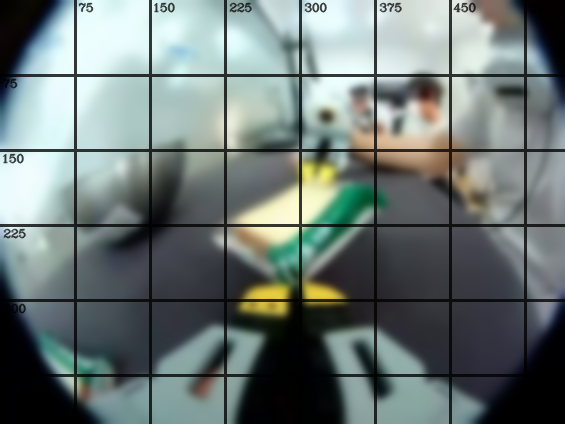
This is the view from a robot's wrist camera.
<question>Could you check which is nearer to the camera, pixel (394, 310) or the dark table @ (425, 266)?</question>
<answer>pixel (394, 310)</answer>
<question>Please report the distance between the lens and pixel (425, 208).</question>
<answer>The depth is 212 mm.</answer>
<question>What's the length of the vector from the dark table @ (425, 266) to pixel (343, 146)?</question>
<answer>It comes to 217 mm.</answer>
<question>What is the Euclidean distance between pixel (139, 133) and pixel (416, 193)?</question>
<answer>They're about 687 mm apart.</answer>
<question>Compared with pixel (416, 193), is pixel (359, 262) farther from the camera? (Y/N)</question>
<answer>N</answer>
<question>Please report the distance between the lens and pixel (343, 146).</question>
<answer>Estimated at 281 mm.</answer>
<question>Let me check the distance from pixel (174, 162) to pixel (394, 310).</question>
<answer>It's about 319 mm.</answer>
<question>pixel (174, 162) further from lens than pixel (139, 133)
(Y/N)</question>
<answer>N</answer>
